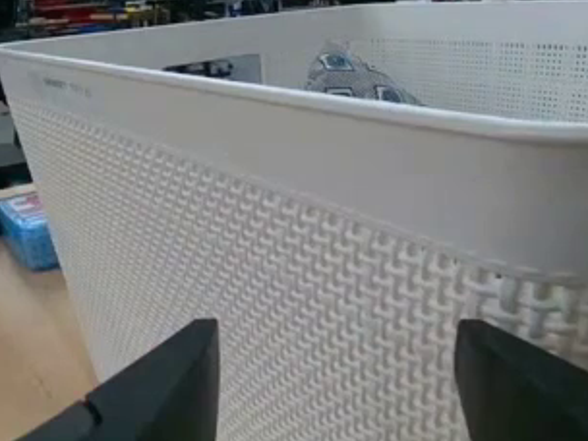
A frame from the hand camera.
Give the depth of point (339,117) relative to the camera.
Approximately 4.9 in

quick check: point (43,70) or point (320,58) closer to cam?
Point (43,70)

Please tell me the depth of point (387,242) as seen from the camera.
Approximately 4.9 in

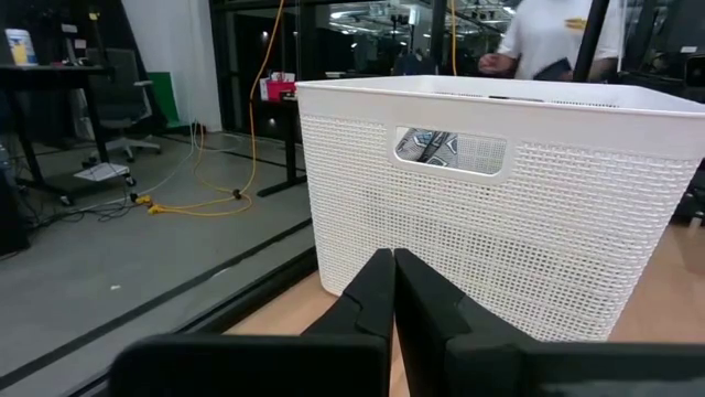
Give the depth of point (306,347) relative to the camera.
Approximately 1.4 in

quick check: point (391,310) or point (636,259) closer to cam?
Point (391,310)

Please tell me the depth of point (548,203) as seen from the camera.
Approximately 8.2 in

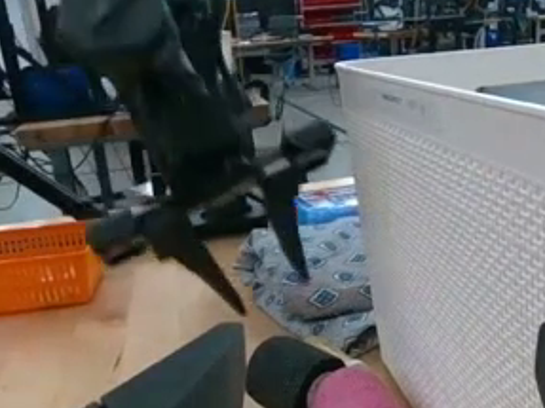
Give the depth of point (274,285) relative to the camera.
Approximately 20.0 in

quick check: point (511,262) or point (200,253) closer to cam?
Point (511,262)

Please tell me the depth of point (78,346) as seen from the camera.
Approximately 21.4 in

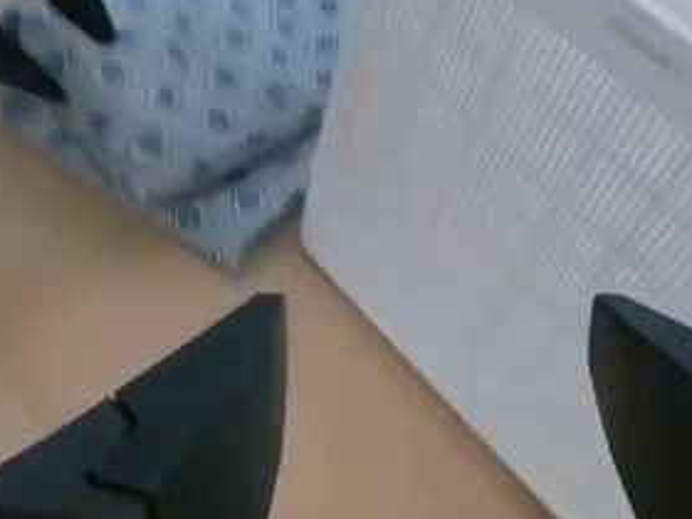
Give the depth of point (371,302) relative to the camera.
Approximately 14.9 in

quick check: point (339,240) or point (263,30) closer to cam?
Point (339,240)

Please tell me the depth of point (666,426) as seen from the camera.
Approximately 3.4 in

